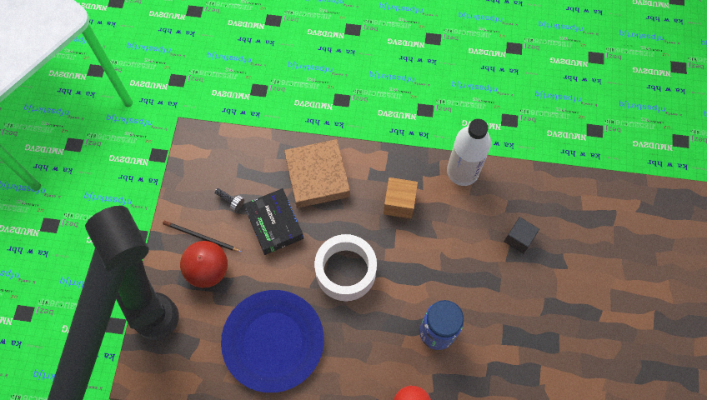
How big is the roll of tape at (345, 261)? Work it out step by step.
Physical size ≈ 10.9 cm
Opposite edges: (345, 234), (345, 300)
Size in pixels = 300 − 234 = 66 px
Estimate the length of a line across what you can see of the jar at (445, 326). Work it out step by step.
Physical size ≈ 5.7 cm
Opposite edges: (425, 316), (459, 333)
Size in pixels = √((459 − 425)² + (333 − 316)²) = 38 px
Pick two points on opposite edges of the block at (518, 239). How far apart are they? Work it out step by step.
Physical size ≈ 4.9 cm
Opposite edges: (513, 248), (529, 223)
Size in pixels = √((529 − 513)² + (248 − 223)²) = 30 px
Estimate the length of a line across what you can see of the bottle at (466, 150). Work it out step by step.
Physical size ≈ 5.4 cm
Opposite edges: (454, 146), (485, 157)
Size in pixels = √((485 − 454)² + (157 − 146)²) = 33 px
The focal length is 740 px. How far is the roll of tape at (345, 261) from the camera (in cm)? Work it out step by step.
Depth = focal length × physical size ÷ size in pixels = 740 × 10.9 ÷ 66 = 122.2 cm
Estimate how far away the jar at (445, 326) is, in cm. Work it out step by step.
Depth = focal length × physical size ÷ size in pixels = 740 × 5.7 ÷ 38 = 111.0 cm
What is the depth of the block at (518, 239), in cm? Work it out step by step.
Depth = focal length × physical size ÷ size in pixels = 740 × 4.9 ÷ 30 = 120.9 cm
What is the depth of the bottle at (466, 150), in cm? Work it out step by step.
Depth = focal length × physical size ÷ size in pixels = 740 × 5.4 ÷ 33 = 121.1 cm
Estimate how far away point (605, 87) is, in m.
2.399
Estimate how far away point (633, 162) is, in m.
2.304
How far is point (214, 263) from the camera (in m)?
1.206
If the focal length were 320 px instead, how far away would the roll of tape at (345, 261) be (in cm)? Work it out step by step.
Depth = focal length × physical size ÷ size in pixels = 320 × 10.9 ÷ 66 = 52.8 cm
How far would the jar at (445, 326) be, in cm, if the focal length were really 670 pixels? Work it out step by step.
Depth = focal length × physical size ÷ size in pixels = 670 × 5.7 ÷ 38 = 100.5 cm
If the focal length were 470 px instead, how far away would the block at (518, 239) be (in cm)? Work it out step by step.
Depth = focal length × physical size ÷ size in pixels = 470 × 4.9 ÷ 30 = 76.8 cm
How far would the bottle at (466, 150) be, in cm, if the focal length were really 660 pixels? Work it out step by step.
Depth = focal length × physical size ÷ size in pixels = 660 × 5.4 ÷ 33 = 108.0 cm
